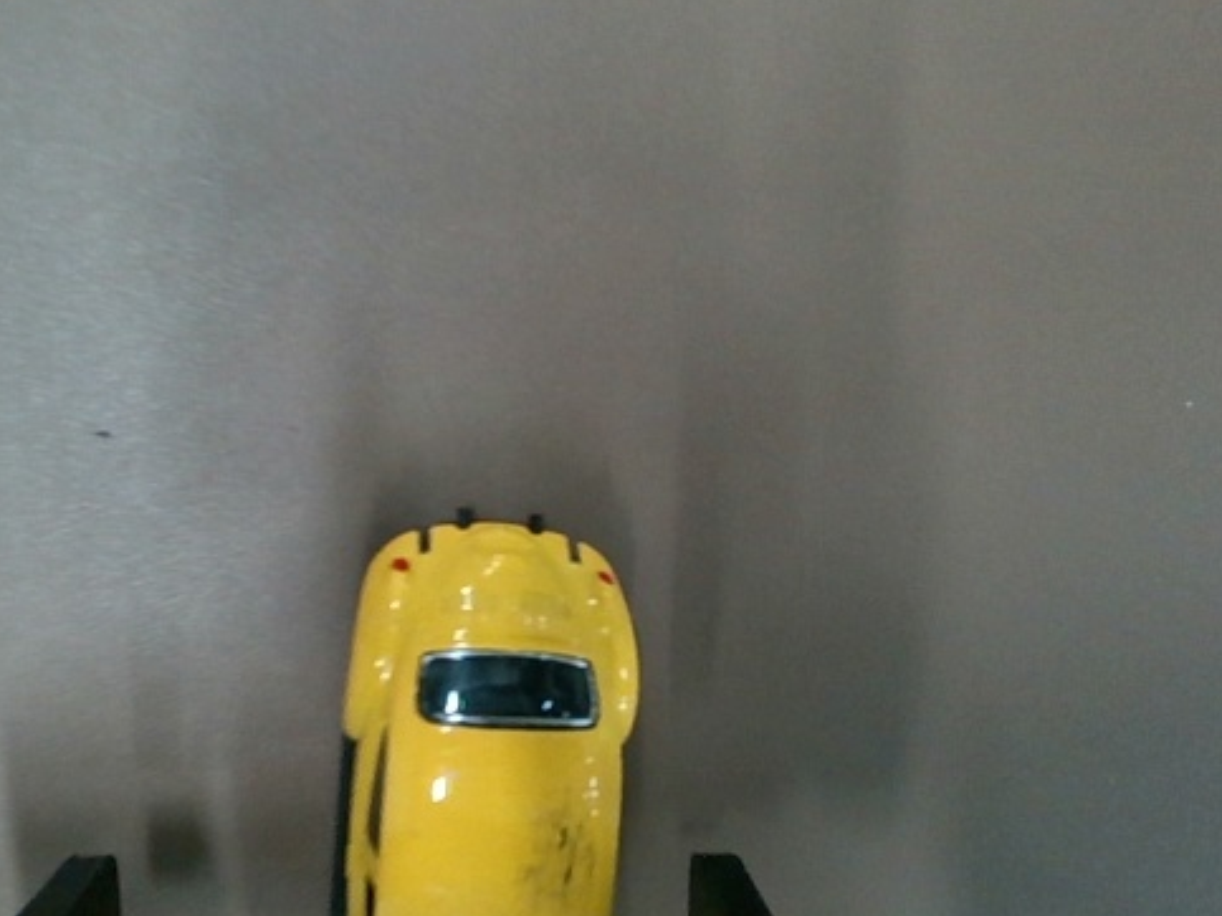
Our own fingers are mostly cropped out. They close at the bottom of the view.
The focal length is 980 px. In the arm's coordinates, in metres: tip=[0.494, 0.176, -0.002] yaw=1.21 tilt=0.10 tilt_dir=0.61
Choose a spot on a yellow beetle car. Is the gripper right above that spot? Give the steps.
Yellow beetle car: at (492, 669)
Where the gripper would land: (406, 875)
Error right in the picture: about 0.013 m
Error up in the picture: about 0.045 m
Picture right, in the arm's axes = (cos(yaw), sin(yaw)) = (cos(1.21), sin(1.21)) = (0.353, 0.936)
Picture up, in the arm's axes = (-sin(yaw), cos(yaw)) = (-0.936, 0.353)
Move = error right * picture right + error up * picture up = 0.013 * (0.353, 0.936) + 0.045 * (-0.936, 0.353) = (-0.038, 0.028) m
New position = tip + move = (0.494, 0.176) + (-0.038, 0.028) = (0.456, 0.204) m
Length of the move = sqrt((-0.038)^2 + 0.028^2) = 0.047 m
Lined up (within 0.02 m)? 0.047 >= 0.02, so no
